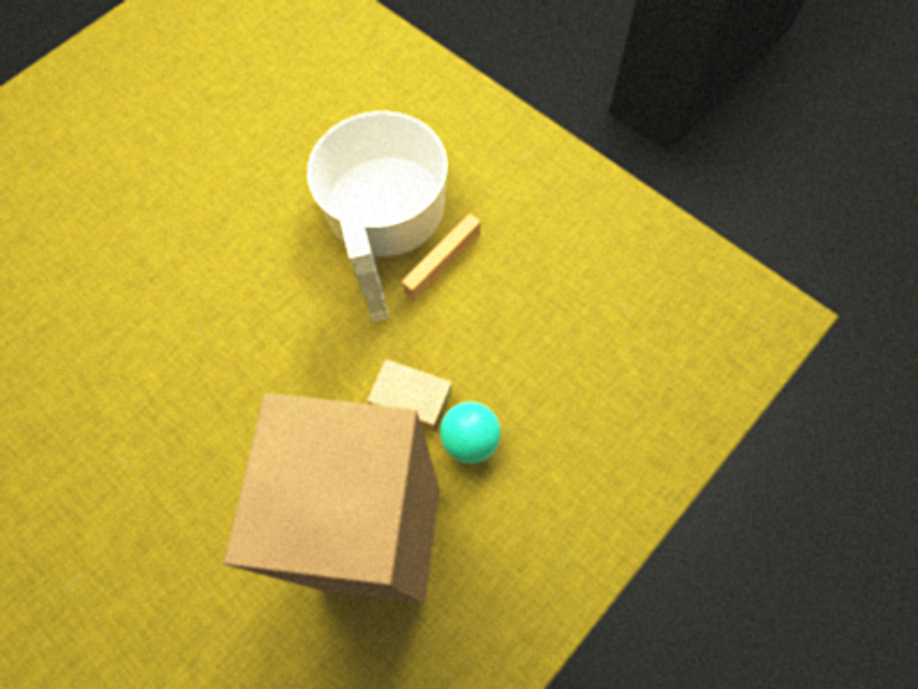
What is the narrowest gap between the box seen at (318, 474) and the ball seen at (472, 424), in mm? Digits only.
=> 27
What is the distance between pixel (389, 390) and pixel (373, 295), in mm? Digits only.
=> 94
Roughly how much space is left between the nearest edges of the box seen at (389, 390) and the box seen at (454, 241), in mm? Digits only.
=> 79
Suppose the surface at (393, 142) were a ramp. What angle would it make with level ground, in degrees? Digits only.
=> 85
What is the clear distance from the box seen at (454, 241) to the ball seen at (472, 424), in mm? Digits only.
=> 134
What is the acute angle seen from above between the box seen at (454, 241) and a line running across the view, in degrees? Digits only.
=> 49
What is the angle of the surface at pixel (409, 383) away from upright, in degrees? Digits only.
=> 90
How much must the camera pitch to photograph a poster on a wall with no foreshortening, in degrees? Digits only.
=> 67
